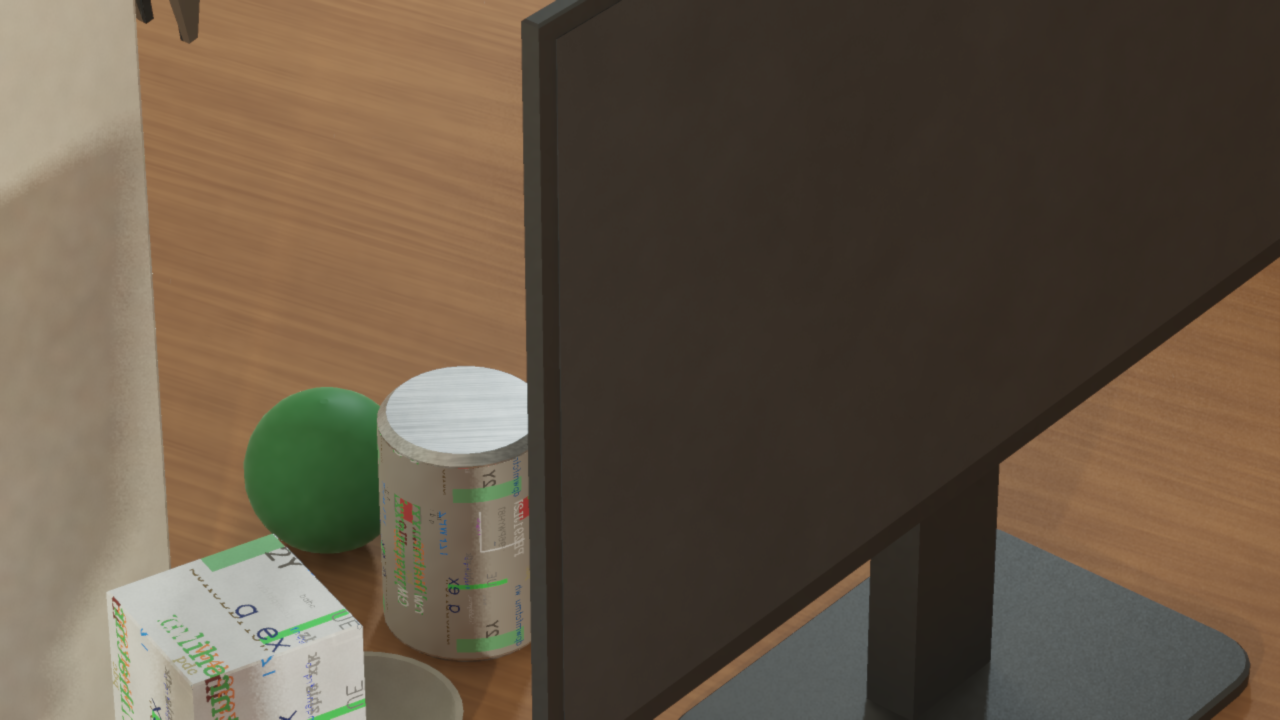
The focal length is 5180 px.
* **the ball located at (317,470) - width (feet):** 0.2
